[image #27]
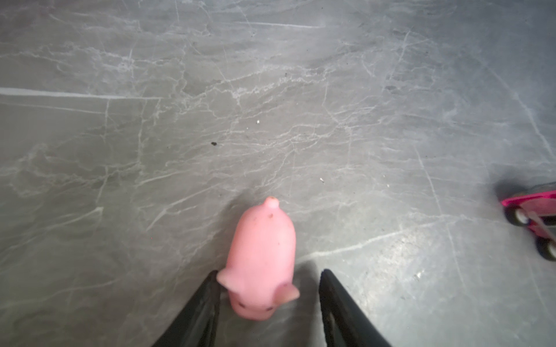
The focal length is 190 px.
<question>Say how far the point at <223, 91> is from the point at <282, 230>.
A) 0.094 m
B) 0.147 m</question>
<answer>A) 0.094 m</answer>
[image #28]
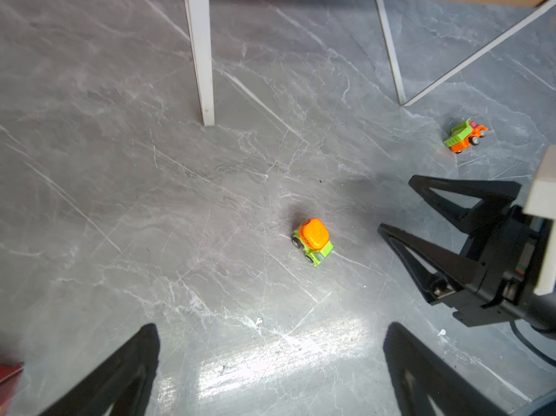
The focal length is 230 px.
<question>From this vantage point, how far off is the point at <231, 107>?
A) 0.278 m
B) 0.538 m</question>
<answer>A) 0.278 m</answer>
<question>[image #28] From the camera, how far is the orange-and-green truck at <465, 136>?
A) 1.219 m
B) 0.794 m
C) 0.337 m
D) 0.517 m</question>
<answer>C) 0.337 m</answer>
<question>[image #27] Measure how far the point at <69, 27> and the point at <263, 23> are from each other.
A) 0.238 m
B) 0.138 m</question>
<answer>B) 0.138 m</answer>
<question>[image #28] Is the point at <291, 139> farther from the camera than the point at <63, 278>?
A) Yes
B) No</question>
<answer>A) Yes</answer>
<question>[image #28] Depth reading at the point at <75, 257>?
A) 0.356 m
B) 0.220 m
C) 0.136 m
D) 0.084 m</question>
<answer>B) 0.220 m</answer>
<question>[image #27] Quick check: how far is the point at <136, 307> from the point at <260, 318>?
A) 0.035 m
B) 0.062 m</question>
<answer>B) 0.062 m</answer>
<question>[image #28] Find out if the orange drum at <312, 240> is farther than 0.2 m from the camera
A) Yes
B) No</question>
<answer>A) Yes</answer>
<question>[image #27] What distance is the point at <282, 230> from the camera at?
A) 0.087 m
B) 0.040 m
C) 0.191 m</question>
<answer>A) 0.087 m</answer>
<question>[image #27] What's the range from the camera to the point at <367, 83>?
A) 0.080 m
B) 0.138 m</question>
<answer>B) 0.138 m</answer>
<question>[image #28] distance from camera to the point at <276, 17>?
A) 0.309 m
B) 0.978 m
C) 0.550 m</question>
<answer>A) 0.309 m</answer>
